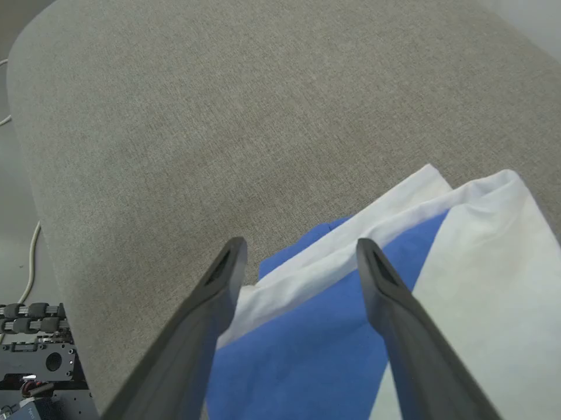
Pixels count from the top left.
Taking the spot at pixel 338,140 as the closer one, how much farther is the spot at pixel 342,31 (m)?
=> About 0.048 metres.
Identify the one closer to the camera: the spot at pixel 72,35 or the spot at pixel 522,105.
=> The spot at pixel 522,105 is closest.
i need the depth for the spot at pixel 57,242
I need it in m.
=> That's 0.246 metres.
